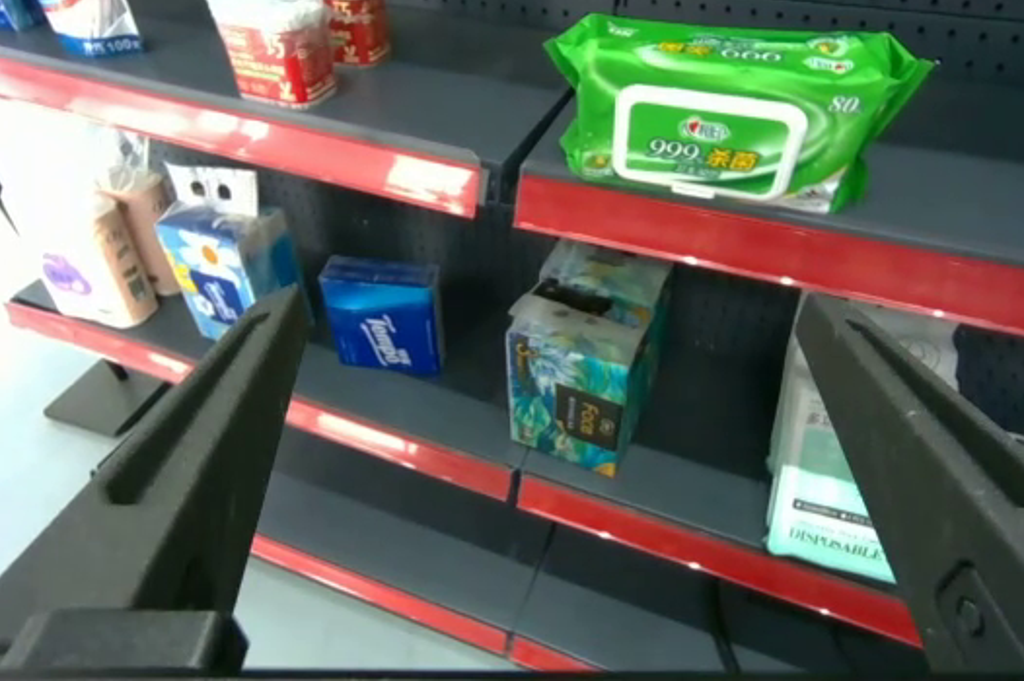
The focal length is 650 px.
For it to be horizontally centred in the picture, the green wipes pack @ (x=732, y=113) would have to travel to the left.
For the blue pack @ (x=382, y=298) to get to the teal box @ (x=226, y=250), it must be dragged across the image to the left.
toward the green wipes pack @ (x=732, y=113), the camera-relative depth direction for the blue pack @ (x=382, y=298): closer
the green wipes pack @ (x=732, y=113) is the destination; in depth from the camera, the teal box @ (x=226, y=250) goes closer
Toward the blue pack @ (x=382, y=298), the green wipes pack @ (x=732, y=113) must move in the image in this vertical direction: down.
